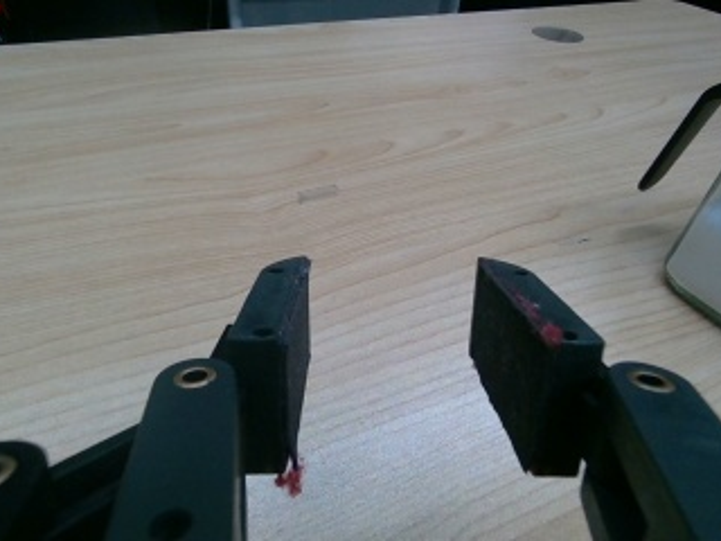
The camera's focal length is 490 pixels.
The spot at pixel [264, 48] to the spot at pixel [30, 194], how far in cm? 23.9 cm
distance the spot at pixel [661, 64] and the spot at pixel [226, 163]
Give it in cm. 39.4 cm
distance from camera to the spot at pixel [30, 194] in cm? 23.4 cm
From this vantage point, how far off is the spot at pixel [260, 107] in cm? 32.0 cm
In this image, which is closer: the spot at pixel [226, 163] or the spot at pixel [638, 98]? the spot at pixel [226, 163]
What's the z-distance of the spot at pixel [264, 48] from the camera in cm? 40.3 cm
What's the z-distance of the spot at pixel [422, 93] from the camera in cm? 35.2 cm
